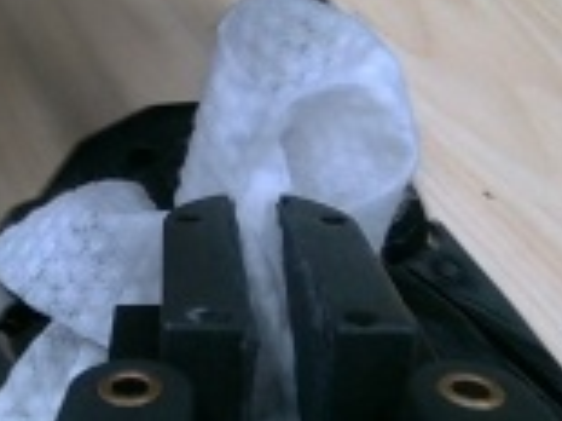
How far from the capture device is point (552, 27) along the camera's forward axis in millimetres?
215

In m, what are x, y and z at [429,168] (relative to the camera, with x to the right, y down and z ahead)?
(0.033, -0.009, 0.184)

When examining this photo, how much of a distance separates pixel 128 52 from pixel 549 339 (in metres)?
0.114

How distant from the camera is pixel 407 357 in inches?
2.74

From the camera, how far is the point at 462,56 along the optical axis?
0.672 feet

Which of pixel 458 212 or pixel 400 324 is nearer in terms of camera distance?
pixel 400 324

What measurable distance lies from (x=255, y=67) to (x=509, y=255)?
0.103 meters

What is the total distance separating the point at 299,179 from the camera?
9.0 cm

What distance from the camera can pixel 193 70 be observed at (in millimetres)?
190

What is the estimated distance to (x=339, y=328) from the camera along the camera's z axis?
0.068 m

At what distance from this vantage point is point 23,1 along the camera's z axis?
195 millimetres

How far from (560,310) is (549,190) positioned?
30 millimetres

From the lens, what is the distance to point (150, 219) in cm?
9.3

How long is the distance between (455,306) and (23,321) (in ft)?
0.180

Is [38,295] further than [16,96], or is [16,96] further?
[16,96]

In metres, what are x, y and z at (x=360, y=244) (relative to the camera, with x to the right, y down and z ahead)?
(0.008, 0.003, 0.080)

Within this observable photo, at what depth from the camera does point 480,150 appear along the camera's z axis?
0.188m

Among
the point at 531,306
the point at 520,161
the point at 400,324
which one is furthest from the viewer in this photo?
the point at 520,161

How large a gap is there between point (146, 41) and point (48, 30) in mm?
25

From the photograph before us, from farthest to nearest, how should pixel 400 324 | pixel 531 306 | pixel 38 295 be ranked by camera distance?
pixel 531 306
pixel 38 295
pixel 400 324

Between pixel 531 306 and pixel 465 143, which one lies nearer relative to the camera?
pixel 531 306

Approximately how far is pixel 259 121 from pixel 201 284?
2.3 centimetres

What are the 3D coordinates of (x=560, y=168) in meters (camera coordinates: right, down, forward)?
(0.062, -0.010, 0.189)
